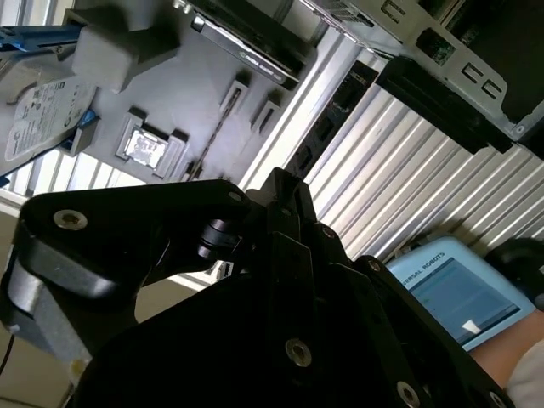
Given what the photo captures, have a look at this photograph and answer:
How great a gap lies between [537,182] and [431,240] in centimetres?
14.1

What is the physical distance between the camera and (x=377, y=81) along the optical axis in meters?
0.216

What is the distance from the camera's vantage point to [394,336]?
0.077m

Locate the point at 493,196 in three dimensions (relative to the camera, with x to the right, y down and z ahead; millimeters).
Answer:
(269, -8, 404)

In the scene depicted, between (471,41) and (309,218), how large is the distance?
0.943ft

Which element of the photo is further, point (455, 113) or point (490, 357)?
point (490, 357)

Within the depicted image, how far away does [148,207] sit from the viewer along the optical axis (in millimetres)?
86

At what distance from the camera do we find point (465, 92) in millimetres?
175

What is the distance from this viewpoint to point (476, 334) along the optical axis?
48.7 cm

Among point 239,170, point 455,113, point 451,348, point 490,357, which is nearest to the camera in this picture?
point 451,348

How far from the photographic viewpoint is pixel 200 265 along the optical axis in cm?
10.1

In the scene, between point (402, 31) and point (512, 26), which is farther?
point (512, 26)

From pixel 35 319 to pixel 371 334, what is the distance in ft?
0.240

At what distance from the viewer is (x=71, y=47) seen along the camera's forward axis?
25.0 cm

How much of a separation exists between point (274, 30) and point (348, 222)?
235 mm

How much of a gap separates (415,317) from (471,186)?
36.1 centimetres

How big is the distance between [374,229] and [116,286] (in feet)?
1.297

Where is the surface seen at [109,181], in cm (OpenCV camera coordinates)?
(-18.8, -2.5, 38.9)

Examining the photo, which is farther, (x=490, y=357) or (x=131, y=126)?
(x=490, y=357)

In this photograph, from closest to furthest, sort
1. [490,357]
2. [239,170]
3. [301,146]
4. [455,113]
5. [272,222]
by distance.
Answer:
[272,222], [301,146], [455,113], [239,170], [490,357]

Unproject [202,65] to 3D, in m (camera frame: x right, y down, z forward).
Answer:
(-0.065, -0.131, 0.320)

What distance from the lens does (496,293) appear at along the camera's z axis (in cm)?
44.2

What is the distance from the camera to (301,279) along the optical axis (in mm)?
83
